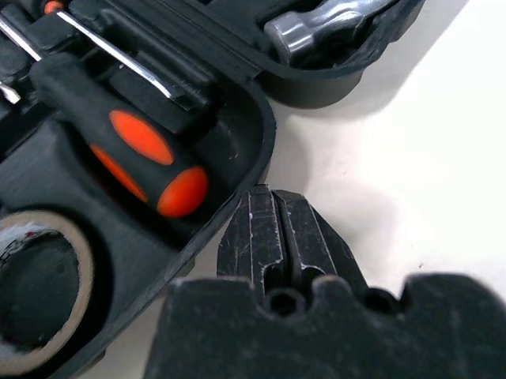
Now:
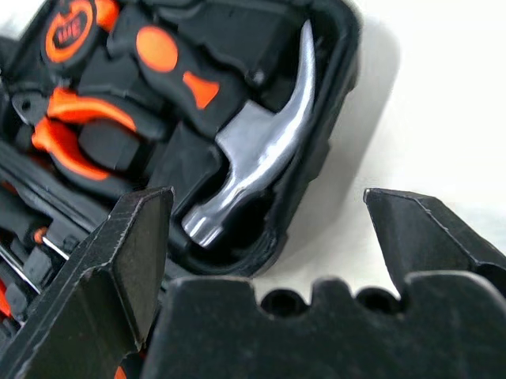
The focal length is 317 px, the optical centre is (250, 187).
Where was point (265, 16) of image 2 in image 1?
out of view
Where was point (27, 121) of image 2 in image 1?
out of view
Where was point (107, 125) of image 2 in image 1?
out of view
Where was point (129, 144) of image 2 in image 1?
out of view
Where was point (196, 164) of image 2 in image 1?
out of view
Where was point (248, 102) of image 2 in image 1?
out of view
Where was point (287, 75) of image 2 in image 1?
out of view
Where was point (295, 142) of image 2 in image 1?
out of view
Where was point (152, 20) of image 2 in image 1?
out of view
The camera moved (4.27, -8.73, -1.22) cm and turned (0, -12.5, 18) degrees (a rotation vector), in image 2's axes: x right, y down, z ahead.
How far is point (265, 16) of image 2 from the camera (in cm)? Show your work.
Match in image 1: out of view, so can't triangulate
Estimated depth ≈ 15.2 cm
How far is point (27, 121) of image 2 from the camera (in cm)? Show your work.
Match in image 1: out of view, so can't triangulate
Estimated depth ≈ 21.0 cm
